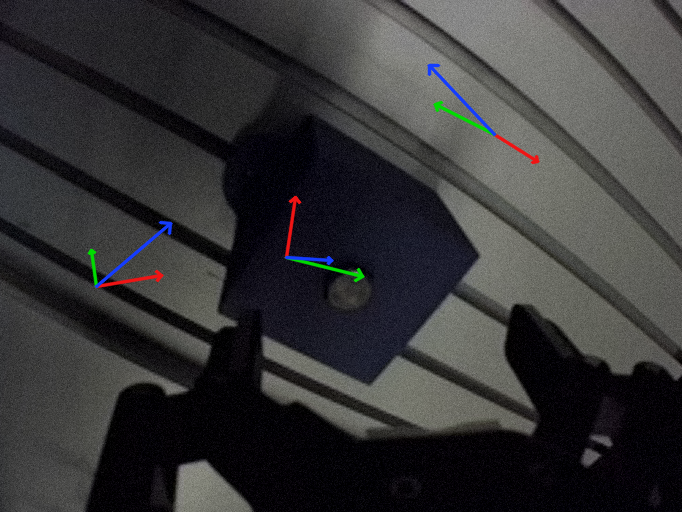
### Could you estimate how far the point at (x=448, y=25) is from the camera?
around 22.0 centimetres

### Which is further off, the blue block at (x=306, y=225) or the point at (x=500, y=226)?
the point at (x=500, y=226)

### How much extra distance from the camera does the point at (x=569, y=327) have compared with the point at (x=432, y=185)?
around 5.0 centimetres

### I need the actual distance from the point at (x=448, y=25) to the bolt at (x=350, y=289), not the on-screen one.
around 13.0 centimetres

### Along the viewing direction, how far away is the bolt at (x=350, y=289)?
around 19.4 centimetres

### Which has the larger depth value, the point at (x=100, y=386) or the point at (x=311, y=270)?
the point at (x=100, y=386)

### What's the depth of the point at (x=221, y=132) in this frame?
around 23.6 centimetres

